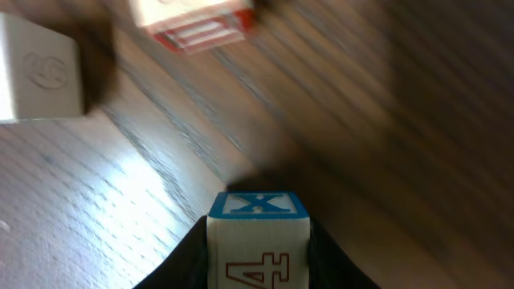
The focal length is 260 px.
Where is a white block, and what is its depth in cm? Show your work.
Pixel: (40, 75)
Opposite edges: (41, 27), (41, 118)
Size in pixels = 118 − 27 = 91 px
Real size ≈ 3.1 cm
Depth = focal length × real size / size in pixels = 260 × 3.1 / 91 = 8.9 cm
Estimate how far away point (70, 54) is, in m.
0.100
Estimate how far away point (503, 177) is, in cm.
10.3
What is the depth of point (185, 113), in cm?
10.6
